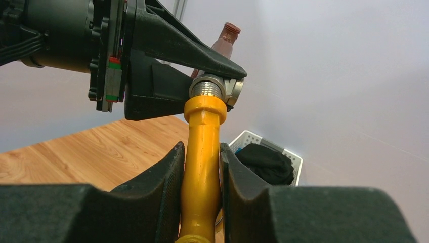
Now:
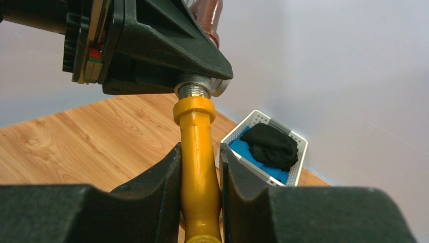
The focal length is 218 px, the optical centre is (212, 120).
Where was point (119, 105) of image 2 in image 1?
[104, 133]
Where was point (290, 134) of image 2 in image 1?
[283, 152]
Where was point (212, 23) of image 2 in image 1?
moved
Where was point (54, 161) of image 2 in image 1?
hidden
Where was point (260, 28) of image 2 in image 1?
[242, 50]
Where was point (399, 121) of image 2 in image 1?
[391, 129]
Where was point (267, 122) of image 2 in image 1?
[258, 142]
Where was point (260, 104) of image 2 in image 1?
[250, 124]
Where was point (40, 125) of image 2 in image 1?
[14, 157]
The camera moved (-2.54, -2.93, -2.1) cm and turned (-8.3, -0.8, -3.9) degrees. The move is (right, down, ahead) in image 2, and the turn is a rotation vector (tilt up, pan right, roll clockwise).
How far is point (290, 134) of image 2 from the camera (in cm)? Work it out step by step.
Same point in image 1: (283, 152)
Lens distortion: small
With the camera's turn undone = (283, 152) rotated by (8.3, 0.8, 3.9) degrees = (284, 125)
Disparity in y = 125 − 134 = -9 px, too small to triangulate
Depth ≈ 73.8 cm
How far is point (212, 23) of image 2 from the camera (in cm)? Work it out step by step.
Same point in image 1: it moved, so can't triangulate
Depth ≈ 17.3 cm
